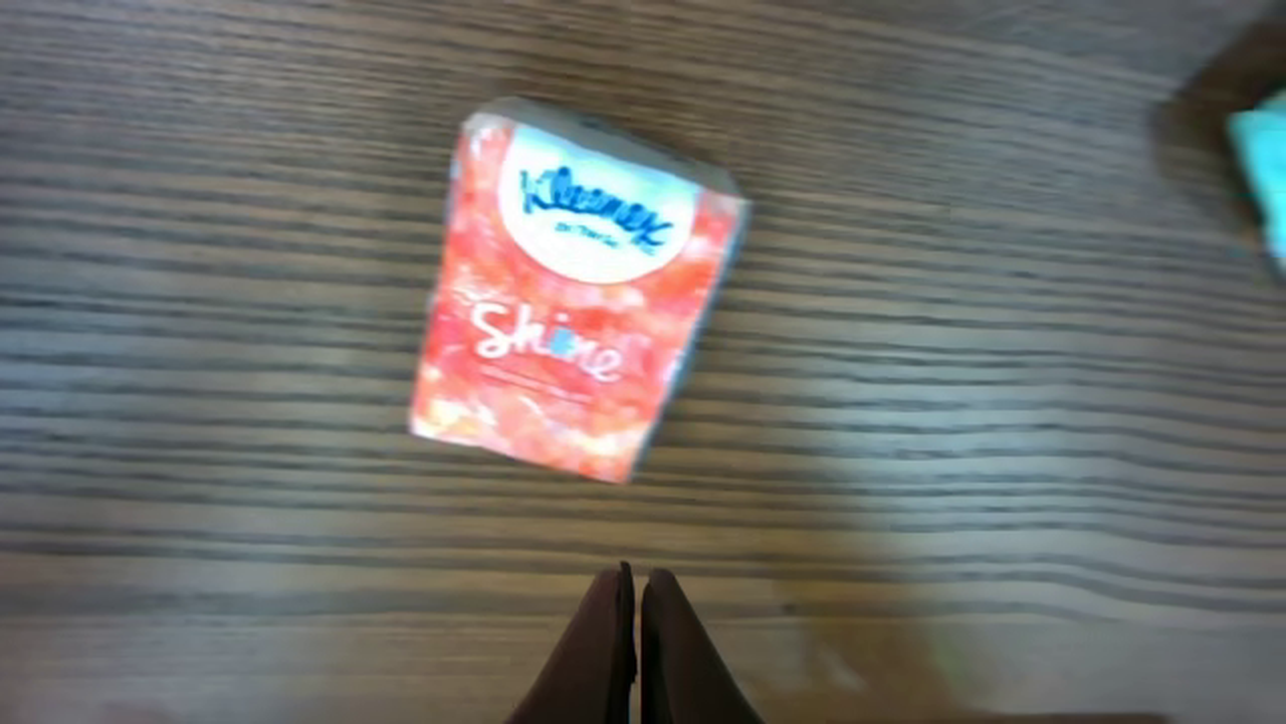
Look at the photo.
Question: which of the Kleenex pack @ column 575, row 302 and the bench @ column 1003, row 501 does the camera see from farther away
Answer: The more distant is the bench.

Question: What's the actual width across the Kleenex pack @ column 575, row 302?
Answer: Around 5.4 cm, I'd say.

